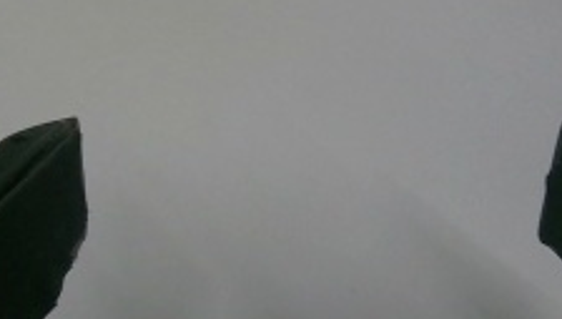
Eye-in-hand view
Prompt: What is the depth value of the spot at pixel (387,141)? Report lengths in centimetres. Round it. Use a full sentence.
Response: Seen from the camera, the spot at pixel (387,141) lies at a depth of 19 cm.

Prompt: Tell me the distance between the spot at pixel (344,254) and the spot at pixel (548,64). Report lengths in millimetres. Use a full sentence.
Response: The distance separating the spot at pixel (344,254) and the spot at pixel (548,64) is roughly 132 mm.

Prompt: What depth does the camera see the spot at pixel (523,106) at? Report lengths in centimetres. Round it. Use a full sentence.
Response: The distance between the lens and the spot at pixel (523,106) is 21 cm.

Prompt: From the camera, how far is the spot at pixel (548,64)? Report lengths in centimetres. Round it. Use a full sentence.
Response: The distance between the lens and the spot at pixel (548,64) is 23 cm.

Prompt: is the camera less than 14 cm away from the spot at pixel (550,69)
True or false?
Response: false

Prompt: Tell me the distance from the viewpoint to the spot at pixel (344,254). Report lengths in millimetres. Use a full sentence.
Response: The estimated depth of the spot at pixel (344,254) from the camera is 162 mm.

